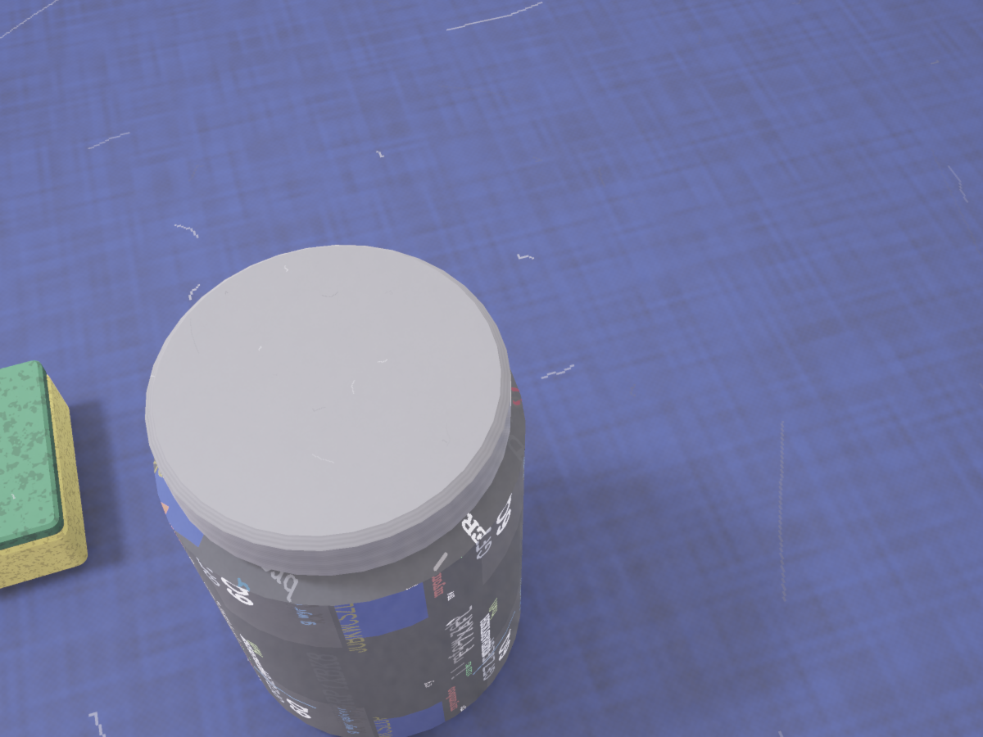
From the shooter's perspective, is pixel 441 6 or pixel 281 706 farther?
pixel 441 6

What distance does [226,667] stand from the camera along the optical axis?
30.2cm

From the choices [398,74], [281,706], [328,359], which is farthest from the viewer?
[398,74]

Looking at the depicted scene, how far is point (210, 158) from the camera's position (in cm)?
41.4

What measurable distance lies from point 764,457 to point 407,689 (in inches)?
5.58

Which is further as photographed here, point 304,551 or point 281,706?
point 281,706

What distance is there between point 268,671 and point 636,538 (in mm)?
117

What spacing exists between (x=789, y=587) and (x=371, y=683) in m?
0.13

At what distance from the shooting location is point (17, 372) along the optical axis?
32.6cm

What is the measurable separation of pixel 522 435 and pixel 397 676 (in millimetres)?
65

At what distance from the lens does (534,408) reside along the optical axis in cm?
34.9

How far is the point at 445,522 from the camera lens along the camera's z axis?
205 mm

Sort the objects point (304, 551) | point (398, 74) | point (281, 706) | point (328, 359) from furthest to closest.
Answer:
1. point (398, 74)
2. point (281, 706)
3. point (328, 359)
4. point (304, 551)

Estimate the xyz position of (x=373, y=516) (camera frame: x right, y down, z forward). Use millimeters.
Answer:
(-21, 27, 196)

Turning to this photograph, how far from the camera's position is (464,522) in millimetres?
213

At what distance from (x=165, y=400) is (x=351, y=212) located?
0.20 metres

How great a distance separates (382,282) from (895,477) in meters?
0.19

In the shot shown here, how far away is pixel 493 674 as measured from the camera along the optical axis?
0.29 m

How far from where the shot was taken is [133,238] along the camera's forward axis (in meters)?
0.39

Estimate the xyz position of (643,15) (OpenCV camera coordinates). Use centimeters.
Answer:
(6.4, -14.9, 45.8)

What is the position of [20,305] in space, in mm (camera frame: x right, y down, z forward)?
(-163, -22, 375)

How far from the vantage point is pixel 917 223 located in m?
0.39
